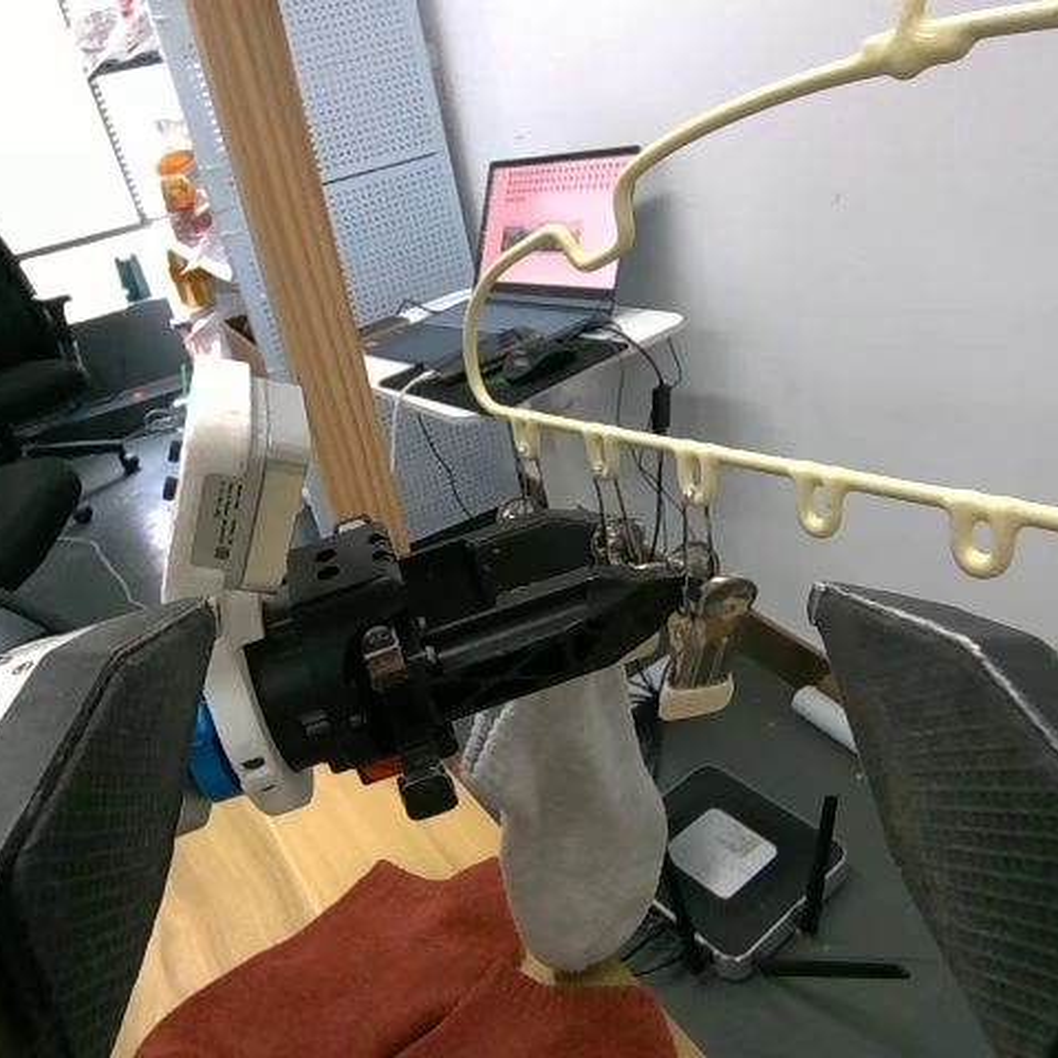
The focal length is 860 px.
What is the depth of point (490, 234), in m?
1.460
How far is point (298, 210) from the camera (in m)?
0.498
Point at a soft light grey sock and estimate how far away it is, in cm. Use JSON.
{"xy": [554, 761], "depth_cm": 30.3}
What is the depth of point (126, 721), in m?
0.077
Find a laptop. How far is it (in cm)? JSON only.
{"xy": [567, 188], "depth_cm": 132.5}
